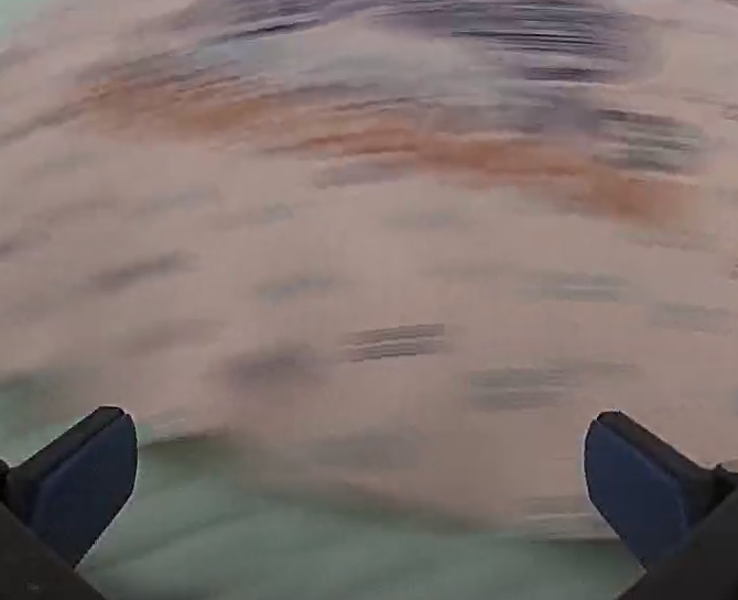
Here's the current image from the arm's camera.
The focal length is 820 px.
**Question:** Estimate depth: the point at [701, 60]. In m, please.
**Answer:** 0.307 m

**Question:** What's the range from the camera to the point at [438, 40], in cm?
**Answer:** 31.8 cm

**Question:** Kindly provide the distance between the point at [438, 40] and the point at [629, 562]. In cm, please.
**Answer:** 22.1 cm

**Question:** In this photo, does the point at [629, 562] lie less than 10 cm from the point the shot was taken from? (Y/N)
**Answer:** N

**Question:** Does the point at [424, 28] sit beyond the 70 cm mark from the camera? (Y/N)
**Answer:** N

